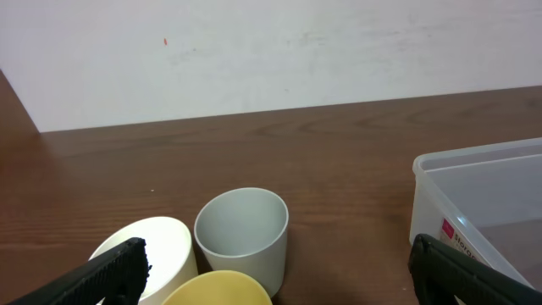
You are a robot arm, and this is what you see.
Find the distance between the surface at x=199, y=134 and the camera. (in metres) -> That's 0.542 m.
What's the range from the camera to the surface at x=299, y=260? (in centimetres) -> About 28.2 cm.
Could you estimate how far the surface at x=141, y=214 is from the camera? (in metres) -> I'd estimate 0.362 m.
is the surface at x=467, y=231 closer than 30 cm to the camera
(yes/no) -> Yes.
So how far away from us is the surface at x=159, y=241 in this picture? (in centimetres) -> The camera is 23.5 cm from the surface at x=159, y=241.
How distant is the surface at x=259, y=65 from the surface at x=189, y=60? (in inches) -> Around 5.4 in.
